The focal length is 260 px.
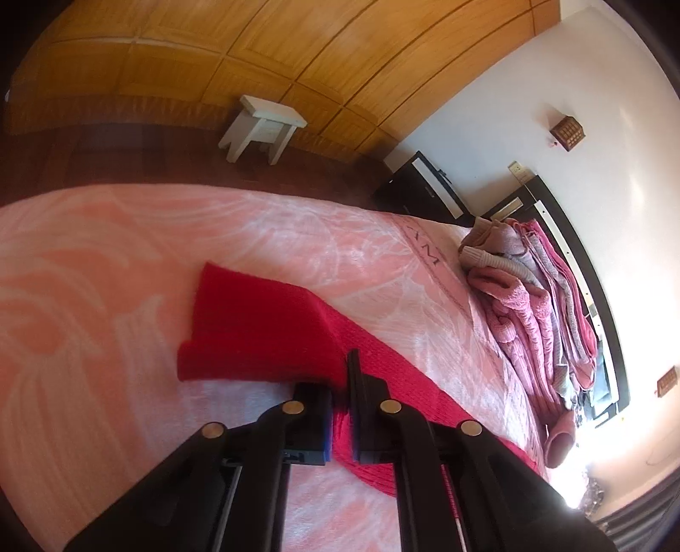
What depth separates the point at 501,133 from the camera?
133.3 centimetres

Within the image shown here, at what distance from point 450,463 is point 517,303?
0.357 m

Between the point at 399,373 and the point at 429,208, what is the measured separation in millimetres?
1401

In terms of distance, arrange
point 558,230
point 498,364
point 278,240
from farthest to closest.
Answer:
1. point 558,230
2. point 498,364
3. point 278,240

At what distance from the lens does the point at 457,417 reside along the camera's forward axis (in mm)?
195

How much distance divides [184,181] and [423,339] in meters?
0.858

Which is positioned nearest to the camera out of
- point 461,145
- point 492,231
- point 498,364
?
point 498,364

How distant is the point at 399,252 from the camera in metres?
0.335

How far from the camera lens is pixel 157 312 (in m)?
0.099

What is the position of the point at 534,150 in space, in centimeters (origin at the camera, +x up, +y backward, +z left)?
(94.6, -121.6, -133.2)

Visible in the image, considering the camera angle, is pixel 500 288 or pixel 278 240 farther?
pixel 500 288

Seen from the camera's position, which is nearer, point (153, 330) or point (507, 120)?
point (153, 330)

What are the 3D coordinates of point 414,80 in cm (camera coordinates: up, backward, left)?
(130.3, -119.3, -46.7)

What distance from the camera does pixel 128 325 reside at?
0.085 m

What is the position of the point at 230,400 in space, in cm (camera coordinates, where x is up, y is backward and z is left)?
(-4.9, -10.0, 4.8)

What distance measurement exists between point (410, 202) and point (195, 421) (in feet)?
5.108

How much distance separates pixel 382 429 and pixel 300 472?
0.191 feet

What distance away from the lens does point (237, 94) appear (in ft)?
2.689

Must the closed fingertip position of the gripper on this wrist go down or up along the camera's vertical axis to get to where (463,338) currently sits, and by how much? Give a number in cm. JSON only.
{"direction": "down", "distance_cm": 2.9}

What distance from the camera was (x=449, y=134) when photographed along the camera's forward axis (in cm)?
155.7

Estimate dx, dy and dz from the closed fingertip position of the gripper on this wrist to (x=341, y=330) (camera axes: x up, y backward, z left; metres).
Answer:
(0.007, -0.042, -0.001)

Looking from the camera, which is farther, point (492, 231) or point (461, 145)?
point (461, 145)

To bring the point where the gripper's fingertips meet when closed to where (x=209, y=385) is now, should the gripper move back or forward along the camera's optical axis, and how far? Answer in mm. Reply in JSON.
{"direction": "back", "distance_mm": 33}

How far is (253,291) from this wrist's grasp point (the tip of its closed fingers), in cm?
5.7

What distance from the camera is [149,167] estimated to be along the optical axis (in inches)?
24.51

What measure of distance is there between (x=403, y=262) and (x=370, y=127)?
5.072 feet

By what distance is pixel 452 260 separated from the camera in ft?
1.612
